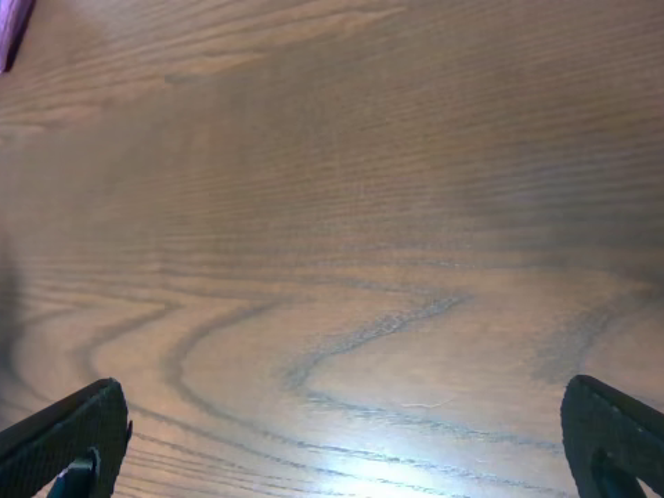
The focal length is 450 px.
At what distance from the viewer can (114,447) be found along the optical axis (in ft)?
0.300

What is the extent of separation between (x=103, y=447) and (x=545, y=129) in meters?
0.222

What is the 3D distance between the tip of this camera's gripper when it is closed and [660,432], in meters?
0.057

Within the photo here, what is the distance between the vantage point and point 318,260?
0.264 metres

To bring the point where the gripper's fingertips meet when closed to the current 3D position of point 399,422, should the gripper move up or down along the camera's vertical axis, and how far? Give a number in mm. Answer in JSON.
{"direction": "down", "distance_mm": 53}

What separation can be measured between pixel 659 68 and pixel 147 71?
0.362 meters

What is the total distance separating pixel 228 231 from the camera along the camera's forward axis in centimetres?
30.1

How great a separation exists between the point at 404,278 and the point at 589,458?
0.155 m

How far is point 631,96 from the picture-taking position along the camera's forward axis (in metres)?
0.203

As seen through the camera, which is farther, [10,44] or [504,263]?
[10,44]

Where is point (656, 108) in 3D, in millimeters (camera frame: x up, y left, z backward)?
(63, -146, -198)

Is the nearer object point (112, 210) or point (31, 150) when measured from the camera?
point (112, 210)

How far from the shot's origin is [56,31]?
0.470 m

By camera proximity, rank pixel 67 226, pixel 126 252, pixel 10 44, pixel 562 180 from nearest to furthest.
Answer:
pixel 562 180 < pixel 126 252 < pixel 67 226 < pixel 10 44

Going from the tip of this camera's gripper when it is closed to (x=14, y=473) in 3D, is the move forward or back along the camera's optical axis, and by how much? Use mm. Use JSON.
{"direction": "back", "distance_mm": 30}

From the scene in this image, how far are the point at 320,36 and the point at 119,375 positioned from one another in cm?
27.5

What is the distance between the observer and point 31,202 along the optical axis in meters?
0.423

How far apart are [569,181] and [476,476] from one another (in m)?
0.143

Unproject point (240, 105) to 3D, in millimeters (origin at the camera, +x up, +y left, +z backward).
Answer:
(102, 65, -320)

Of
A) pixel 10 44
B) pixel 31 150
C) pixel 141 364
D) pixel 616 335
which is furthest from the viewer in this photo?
pixel 10 44

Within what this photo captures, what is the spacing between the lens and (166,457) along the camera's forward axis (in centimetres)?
28.9

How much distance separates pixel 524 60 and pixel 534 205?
79 mm

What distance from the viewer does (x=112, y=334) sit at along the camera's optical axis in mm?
335

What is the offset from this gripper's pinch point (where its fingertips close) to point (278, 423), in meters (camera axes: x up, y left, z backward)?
(-0.065, 0.031, -0.161)

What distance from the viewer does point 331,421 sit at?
241mm

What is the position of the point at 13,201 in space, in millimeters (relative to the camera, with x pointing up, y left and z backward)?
(47, 312, -440)
